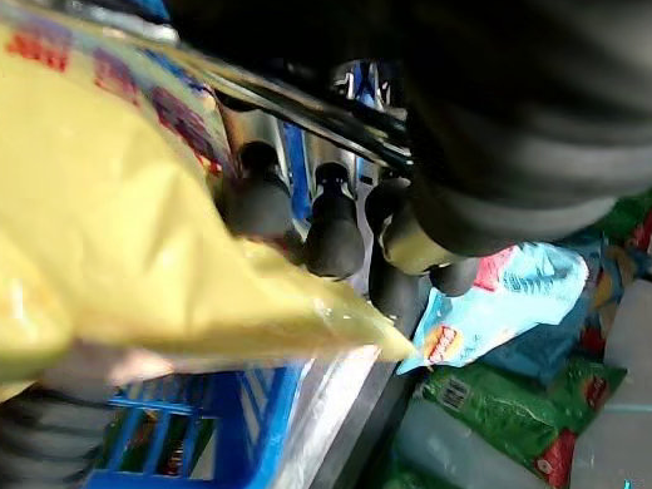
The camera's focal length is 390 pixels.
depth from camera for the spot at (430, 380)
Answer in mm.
518 mm
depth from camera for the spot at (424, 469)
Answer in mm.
453 mm
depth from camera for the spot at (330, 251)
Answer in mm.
116 mm
